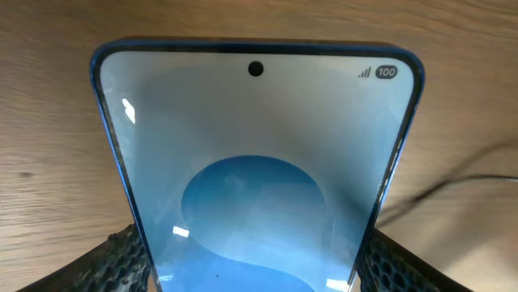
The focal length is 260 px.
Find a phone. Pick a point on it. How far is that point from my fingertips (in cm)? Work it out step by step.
Where the fingertips would meet: pixel (257, 239), depth ≈ 9.5 cm
Phone: pixel (256, 126), depth ≈ 6.8 cm
Forward = object depth − fingertip depth = 6.8 − 9.5 = -2.7 cm
Right of the fingertips ≈ 0.0 cm
Down from the fingertips ≈ -3.9 cm
Distance = √(forward² + right² + down²) = √((-2.7)² + 0.0² + (-3.9)²) = 4.7 cm
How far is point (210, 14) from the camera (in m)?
0.14
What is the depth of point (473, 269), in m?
0.36
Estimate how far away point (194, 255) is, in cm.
8.8
